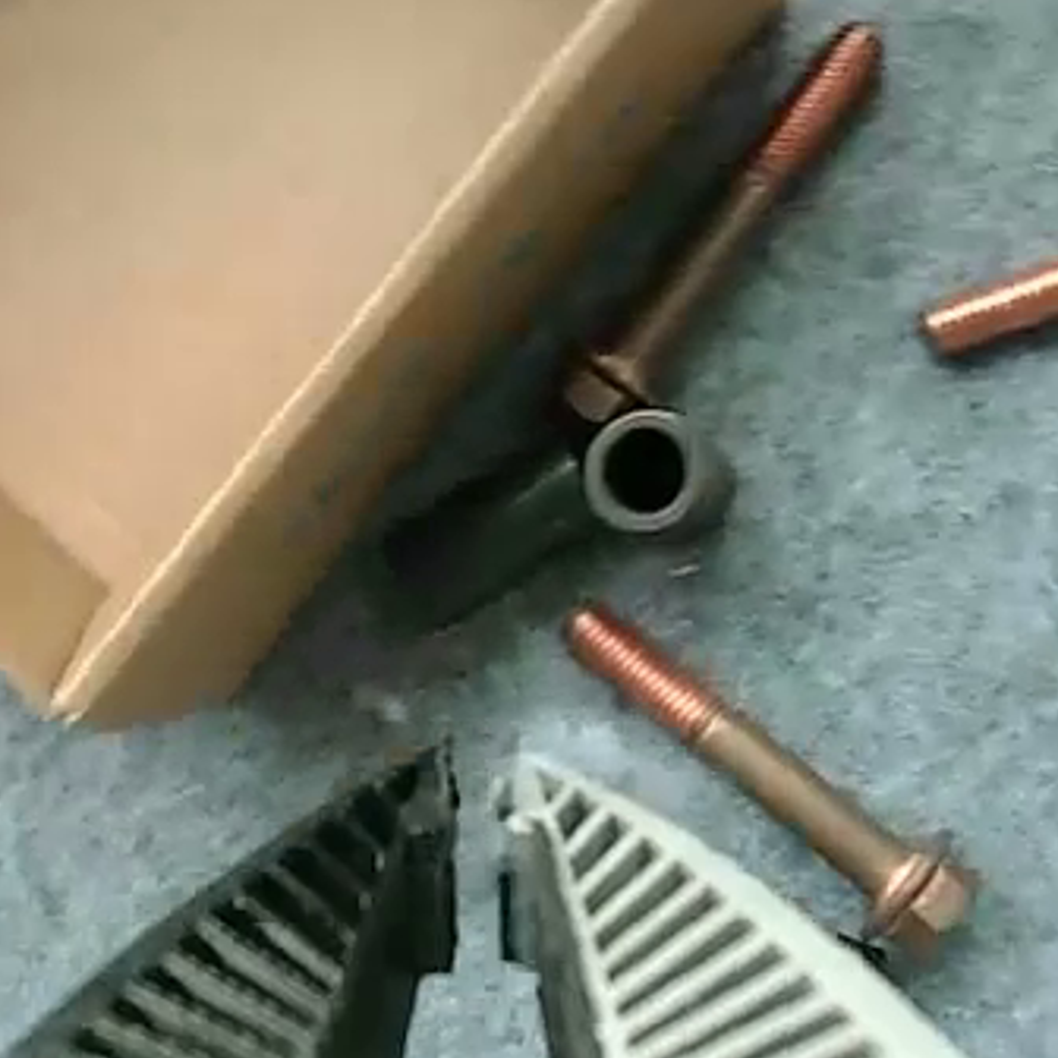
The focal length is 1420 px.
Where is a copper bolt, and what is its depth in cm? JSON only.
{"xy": [615, 379], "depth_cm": 21.9}
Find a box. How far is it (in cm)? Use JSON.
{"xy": [83, 174], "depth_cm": 25.6}
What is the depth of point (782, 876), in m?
0.226
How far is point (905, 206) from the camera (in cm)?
22.4
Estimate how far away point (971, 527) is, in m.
0.220
